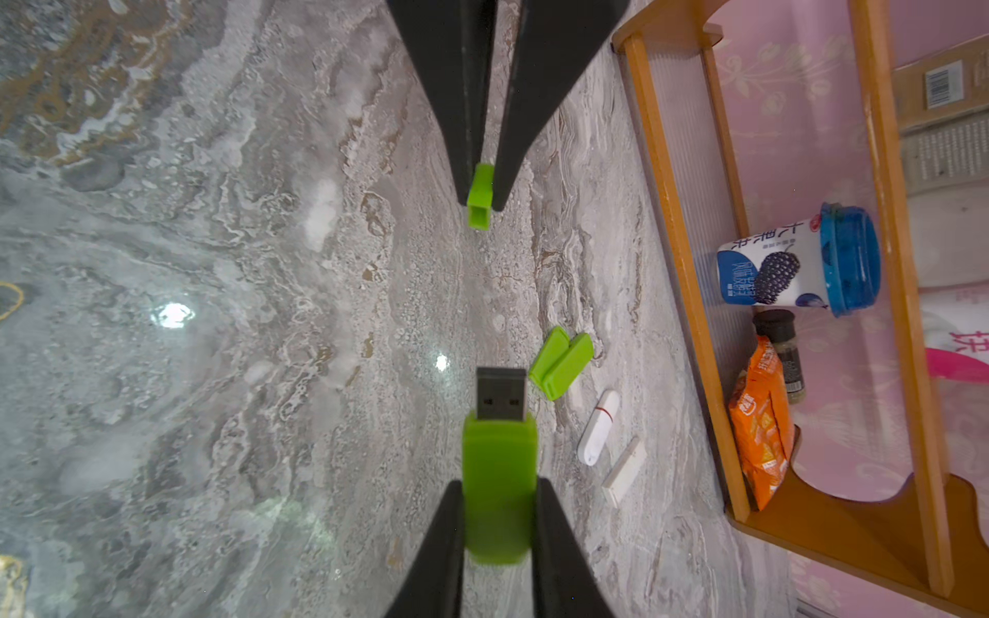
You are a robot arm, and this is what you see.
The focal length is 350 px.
Q1. Which of the white drive and the orange packet is the camera farther from?
A1. The orange packet

Q2. For my lab report, what is the width of the bare black plug?
A2. Approximately 12 mm

Q3. In terms of distance to the camera, which is greater: the cap or the blackberry yoghurt cup?
A3. The blackberry yoghurt cup

Q4. Can you tell how far the shelf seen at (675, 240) is from the camera?
A4. Approximately 327 mm

Q5. Who is nearer to the camera, the bare black plug or the white stick?
A5. The bare black plug

